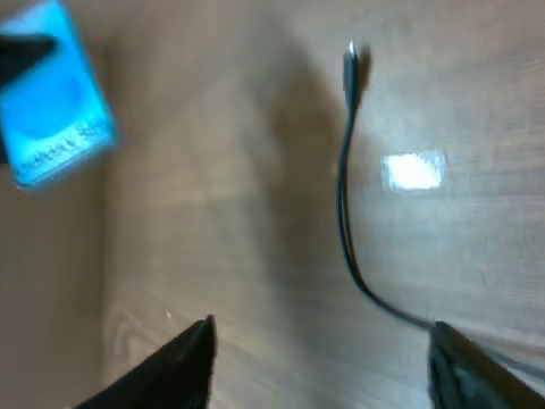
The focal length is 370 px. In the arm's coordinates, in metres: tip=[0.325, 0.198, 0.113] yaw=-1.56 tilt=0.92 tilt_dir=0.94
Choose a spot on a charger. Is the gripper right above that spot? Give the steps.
Charger: pixel (351, 80)
Spot straight below the gripper: (505, 288)
Offset right in the picture ≈ -0.097 m
Offset up in the picture ≈ 0.131 m
Picture right, in the arm's axes = (cos(yaw), sin(yaw)) = (cos(-1.56), sin(-1.56)) = (0.011, -1.000)
Picture up, in the arm's axes = (-sin(yaw), cos(yaw)) = (1.000, 0.011)
Move = offset right × picture right + offset up × picture up = -0.097 × (0.011, -1.000) + 0.131 × (1.000, 0.011) = (0.130, 0.098) m
Target = tip + move = (0.325, 0.198) + (0.130, 0.098) = (0.455, 0.296) m
Distance to move = √(0.130² + 0.098²) = 0.163 m
Lined up (within 0.02 m)? 0.163 ≥ 0.02, so no
